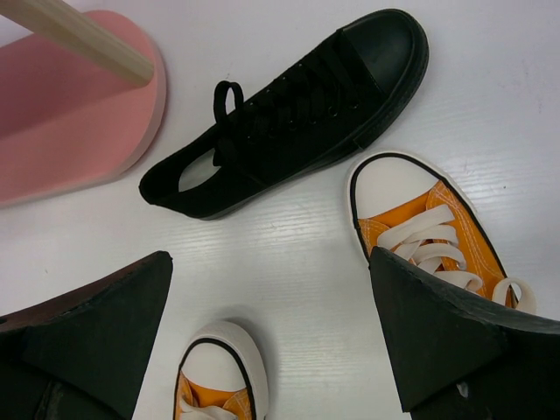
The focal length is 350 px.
In an unmirrored copy of the camera image, which side of the orange shoe @ x=222, y=385 would the black shoe @ x=333, y=102 appear on: right or left?
(a) right
(b) left

a

If the frame were rotated by one half-turn, where would the orange shoe @ x=222, y=385 sit relative to the black shoe @ x=333, y=102, left or right?
(a) right
(b) left

a

